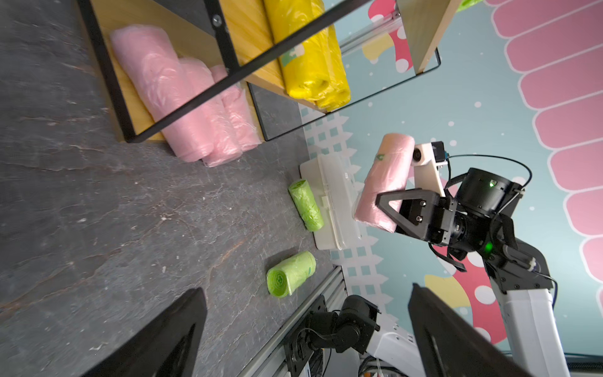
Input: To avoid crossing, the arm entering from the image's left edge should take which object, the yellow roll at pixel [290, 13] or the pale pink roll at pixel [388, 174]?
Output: The yellow roll
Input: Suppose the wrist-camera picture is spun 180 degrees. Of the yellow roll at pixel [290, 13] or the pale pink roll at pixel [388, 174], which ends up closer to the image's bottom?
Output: The yellow roll
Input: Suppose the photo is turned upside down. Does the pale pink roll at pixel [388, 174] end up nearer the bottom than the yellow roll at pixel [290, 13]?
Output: No
